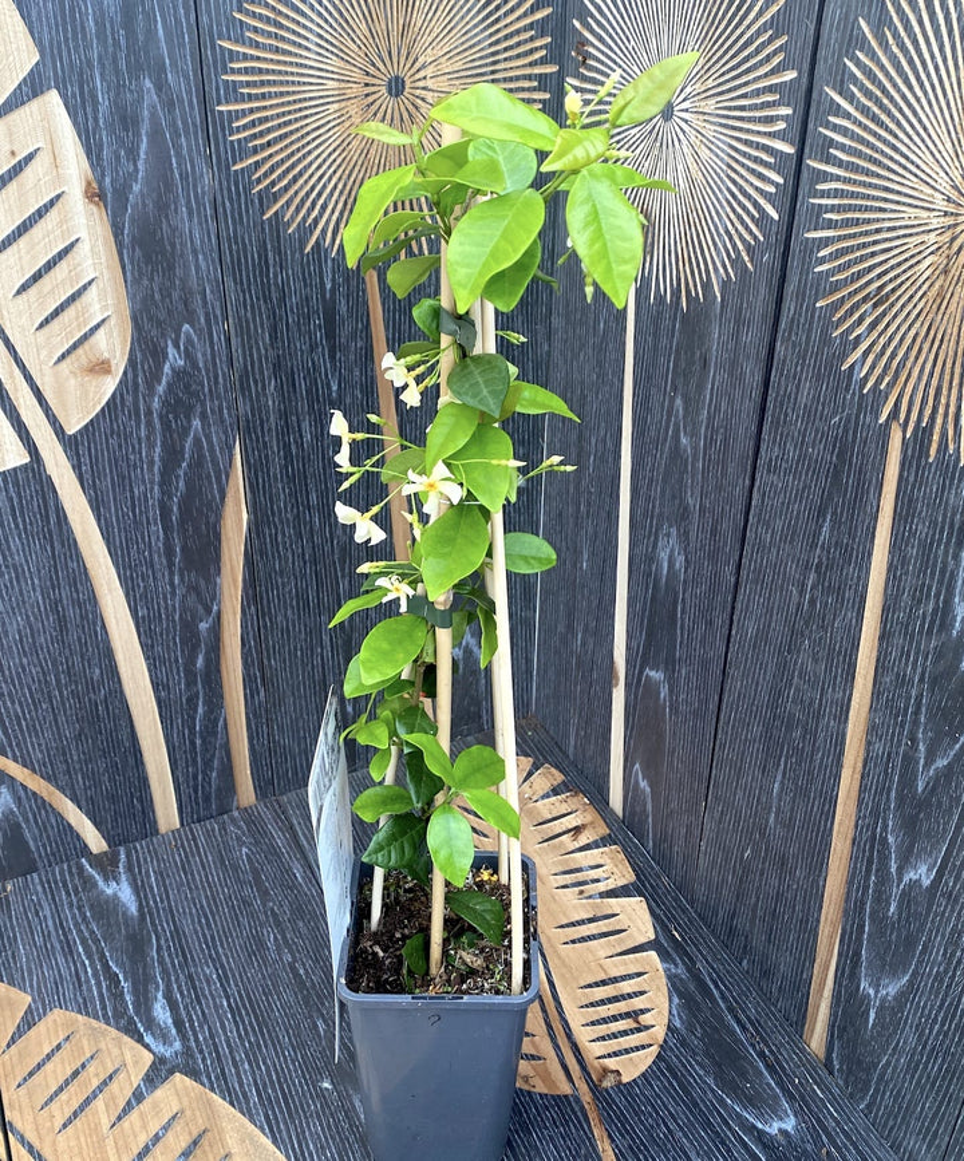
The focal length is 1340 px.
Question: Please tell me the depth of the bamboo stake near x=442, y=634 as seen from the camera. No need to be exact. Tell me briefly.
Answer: Roughly 76 centimeters from the viewpoint.

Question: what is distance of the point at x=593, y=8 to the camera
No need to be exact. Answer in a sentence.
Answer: It's 95 centimeters away.

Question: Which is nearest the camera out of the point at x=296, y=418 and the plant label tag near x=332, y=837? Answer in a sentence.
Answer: That's the plant label tag near x=332, y=837.

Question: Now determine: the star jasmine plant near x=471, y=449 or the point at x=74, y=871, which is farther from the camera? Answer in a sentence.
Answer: The point at x=74, y=871, it's more distant.

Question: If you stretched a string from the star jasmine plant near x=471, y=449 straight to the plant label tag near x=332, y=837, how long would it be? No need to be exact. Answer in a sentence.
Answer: It comes to 24 centimeters.

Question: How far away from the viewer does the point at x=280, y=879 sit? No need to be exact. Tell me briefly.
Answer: Estimated at 108 centimeters.

